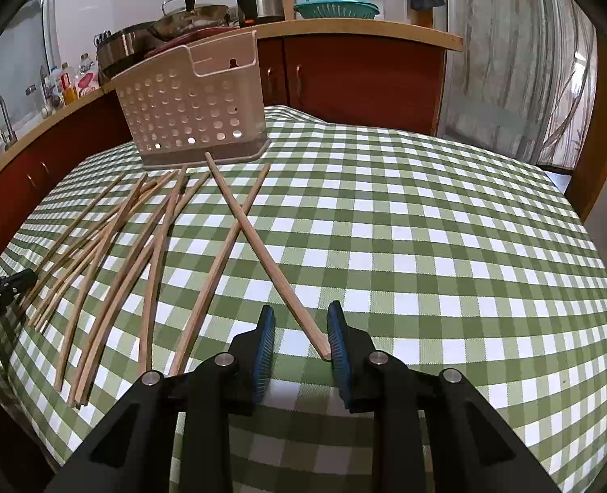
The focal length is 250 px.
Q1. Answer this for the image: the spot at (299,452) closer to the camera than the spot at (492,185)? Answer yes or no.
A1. yes

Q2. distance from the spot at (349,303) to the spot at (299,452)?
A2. ~0.083 m

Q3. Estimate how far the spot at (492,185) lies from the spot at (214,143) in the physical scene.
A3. roughly 0.318 m

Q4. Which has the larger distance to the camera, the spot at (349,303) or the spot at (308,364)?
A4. The spot at (349,303) sits farther back.

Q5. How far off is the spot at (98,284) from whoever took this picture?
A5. It's 0.150 m away.

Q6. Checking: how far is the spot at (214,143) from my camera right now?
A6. Estimated at 0.244 m.

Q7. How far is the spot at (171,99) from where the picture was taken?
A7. The depth is 0.202 m.

